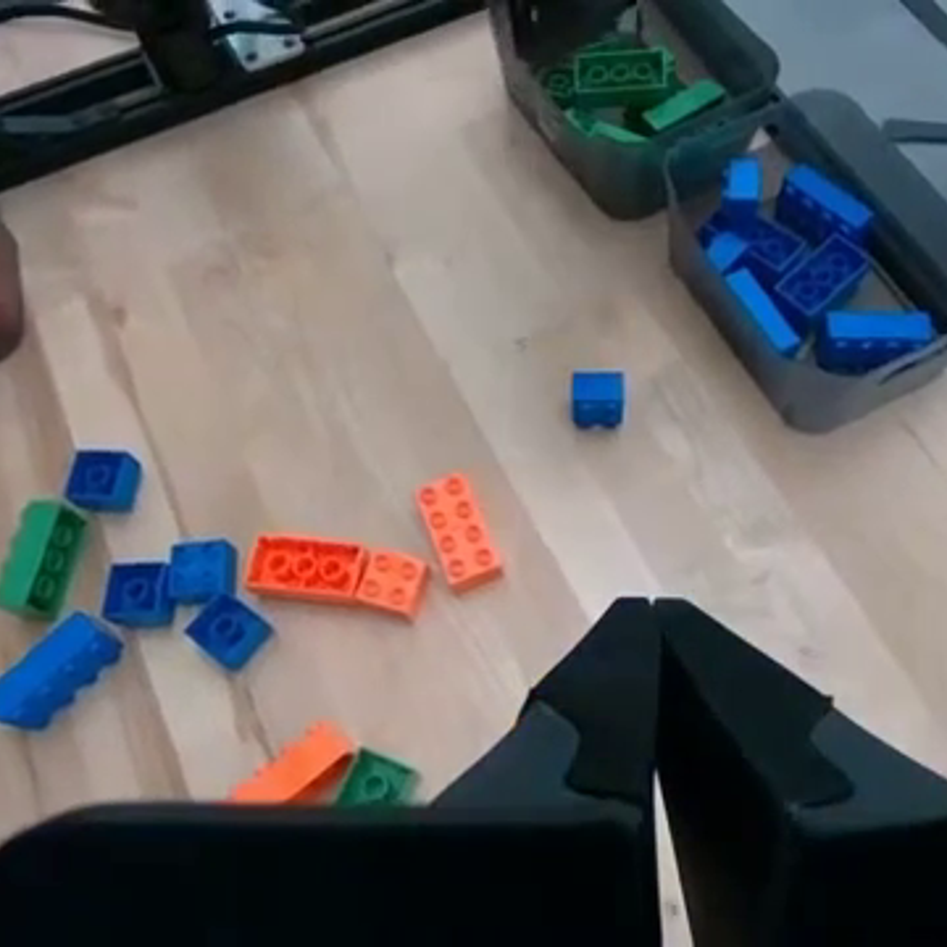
Measure the small blue block at (x=224, y=630) to the green block at (x=38, y=566), straight line. [cm]
Answer: approximately 11.3 centimetres
how long is the thing, the green block at (x=38, y=566)
[cm]
Answer: approximately 6.7 centimetres
